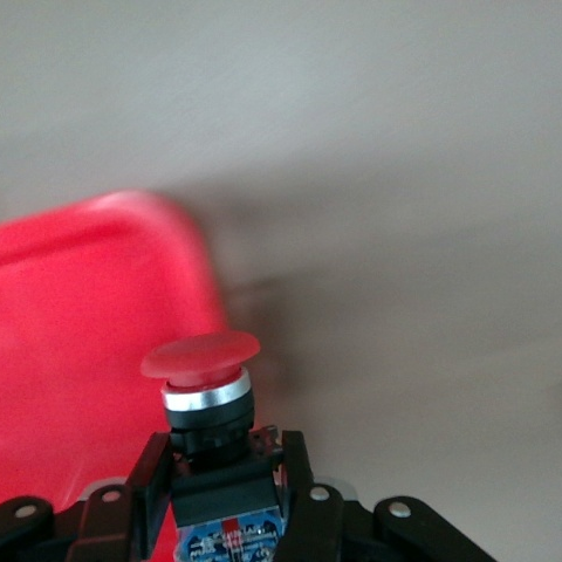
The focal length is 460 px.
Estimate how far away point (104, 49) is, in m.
0.231
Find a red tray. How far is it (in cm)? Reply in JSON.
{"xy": [18, 327], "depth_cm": 27.9}
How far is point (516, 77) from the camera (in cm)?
24.2
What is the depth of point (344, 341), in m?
0.290
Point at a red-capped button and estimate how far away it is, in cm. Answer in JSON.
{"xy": [207, 360], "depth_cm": 15.4}
